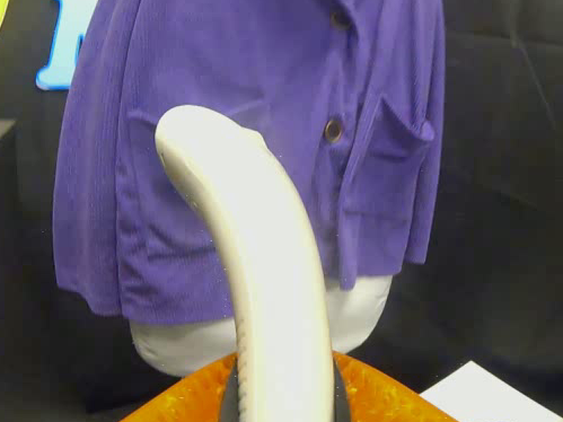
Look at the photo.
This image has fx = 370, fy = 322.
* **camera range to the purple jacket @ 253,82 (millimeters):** 297
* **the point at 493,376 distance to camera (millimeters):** 612
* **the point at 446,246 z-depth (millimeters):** 783
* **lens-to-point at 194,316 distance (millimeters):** 332
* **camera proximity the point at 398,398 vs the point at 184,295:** point at 398,398
